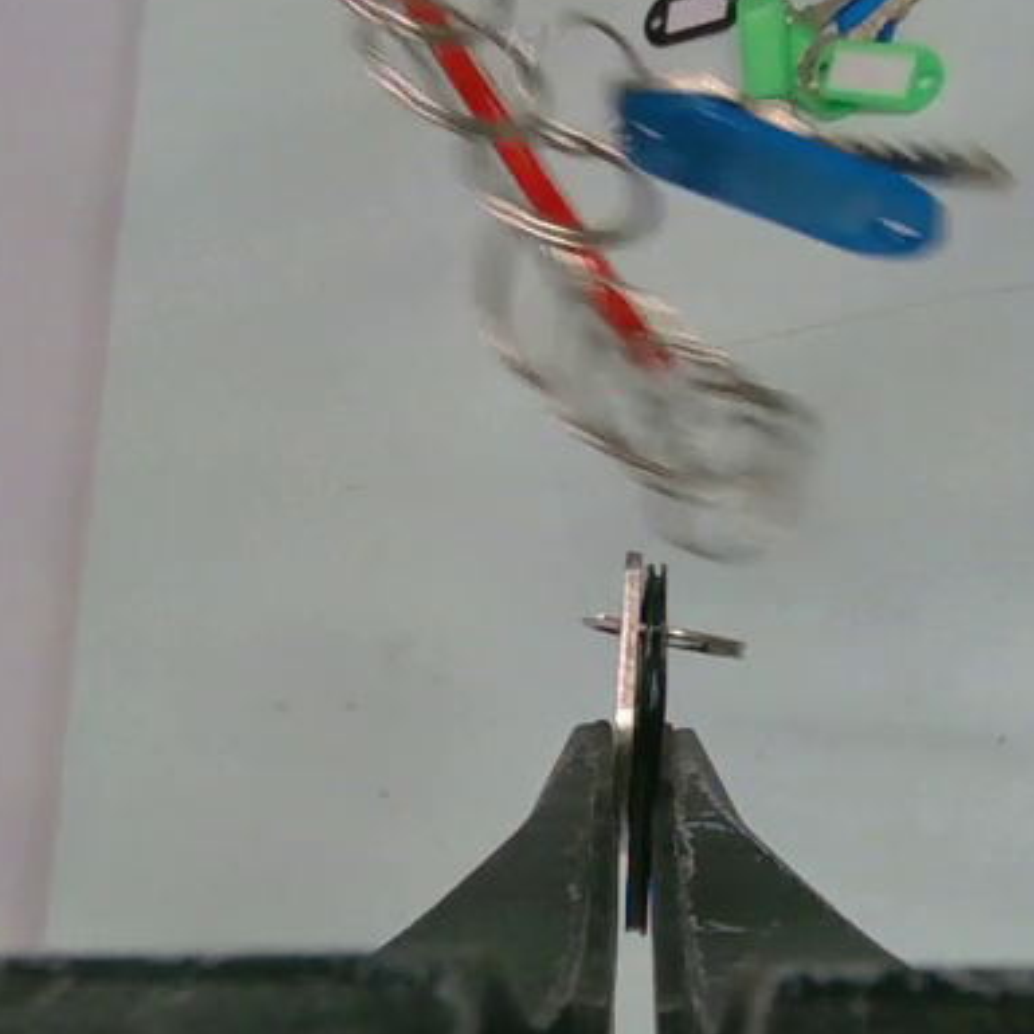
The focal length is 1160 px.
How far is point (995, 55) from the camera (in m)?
0.394
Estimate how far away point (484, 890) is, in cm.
9.1
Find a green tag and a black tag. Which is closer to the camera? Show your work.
Green tag: at (879, 79), depth ≈ 41.3 cm
Black tag: at (691, 14), depth ≈ 46.7 cm
Compare the depths: 41.3 < 46.7
Closer: green tag
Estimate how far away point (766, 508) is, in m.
0.424
